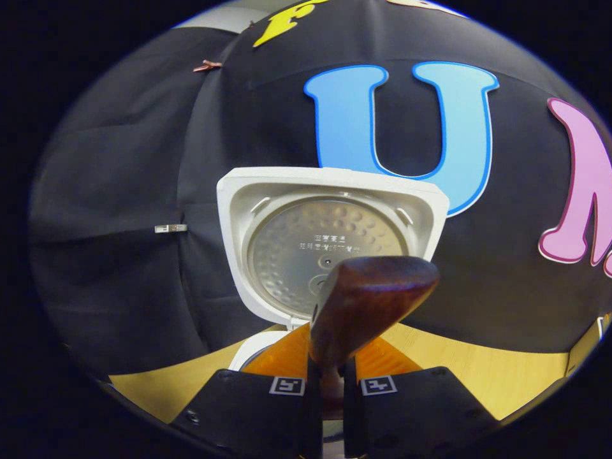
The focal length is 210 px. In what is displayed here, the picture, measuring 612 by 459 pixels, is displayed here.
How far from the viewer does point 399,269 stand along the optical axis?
60 millimetres

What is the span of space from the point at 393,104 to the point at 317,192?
0.205m

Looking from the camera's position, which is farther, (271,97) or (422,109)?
(271,97)

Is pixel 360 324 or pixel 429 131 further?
pixel 429 131

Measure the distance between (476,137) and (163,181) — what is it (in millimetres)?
725

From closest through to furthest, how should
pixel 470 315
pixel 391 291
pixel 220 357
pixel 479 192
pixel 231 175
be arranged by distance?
pixel 391 291
pixel 231 175
pixel 479 192
pixel 470 315
pixel 220 357

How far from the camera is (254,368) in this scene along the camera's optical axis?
77mm

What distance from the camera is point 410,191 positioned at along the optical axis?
6.42 inches

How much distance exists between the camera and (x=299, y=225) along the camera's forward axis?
0.655ft

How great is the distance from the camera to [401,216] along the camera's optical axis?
183mm

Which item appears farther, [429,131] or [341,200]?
[429,131]

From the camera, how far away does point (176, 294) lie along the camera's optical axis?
0.584 metres

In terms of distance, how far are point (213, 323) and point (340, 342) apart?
776mm

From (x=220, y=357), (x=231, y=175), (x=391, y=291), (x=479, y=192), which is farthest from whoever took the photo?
(x=220, y=357)

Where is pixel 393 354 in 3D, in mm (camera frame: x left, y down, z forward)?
(-46, 76, 83)

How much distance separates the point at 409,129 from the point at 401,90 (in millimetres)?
73

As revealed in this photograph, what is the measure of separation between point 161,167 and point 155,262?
1.092ft

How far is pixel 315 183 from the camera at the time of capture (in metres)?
0.169

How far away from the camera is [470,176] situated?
0.644 feet

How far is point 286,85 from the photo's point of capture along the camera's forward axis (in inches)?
12.06

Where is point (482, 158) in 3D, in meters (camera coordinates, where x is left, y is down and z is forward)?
(-0.222, -0.107, 0.171)

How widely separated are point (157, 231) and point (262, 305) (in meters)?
0.490

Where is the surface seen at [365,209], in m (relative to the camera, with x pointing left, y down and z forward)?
(-0.055, -0.021, 0.184)
